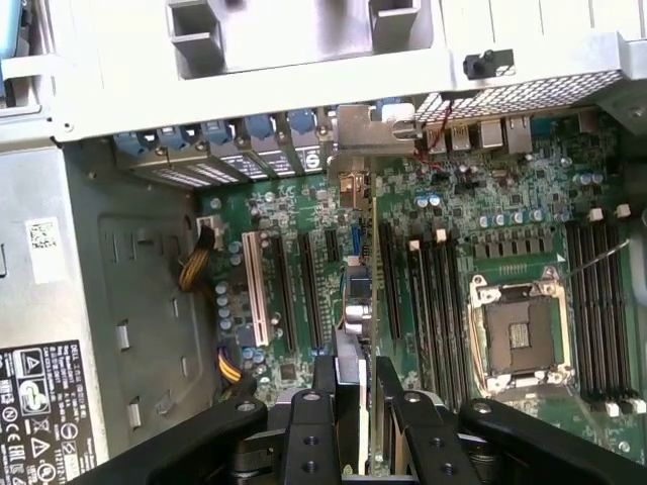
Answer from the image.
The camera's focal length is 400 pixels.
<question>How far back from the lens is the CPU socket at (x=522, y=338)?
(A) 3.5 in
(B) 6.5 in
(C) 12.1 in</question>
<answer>C</answer>
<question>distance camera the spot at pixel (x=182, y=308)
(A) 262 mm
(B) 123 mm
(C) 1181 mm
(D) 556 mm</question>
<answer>A</answer>
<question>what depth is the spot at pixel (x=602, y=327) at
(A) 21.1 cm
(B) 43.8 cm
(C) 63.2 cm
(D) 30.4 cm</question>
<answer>D</answer>
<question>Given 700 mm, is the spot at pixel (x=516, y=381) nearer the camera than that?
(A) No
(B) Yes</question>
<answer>B</answer>
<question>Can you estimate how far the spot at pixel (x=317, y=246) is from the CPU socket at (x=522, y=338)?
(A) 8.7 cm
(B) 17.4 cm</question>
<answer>B</answer>
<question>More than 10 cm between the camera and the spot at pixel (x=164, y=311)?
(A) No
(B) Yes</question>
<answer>B</answer>
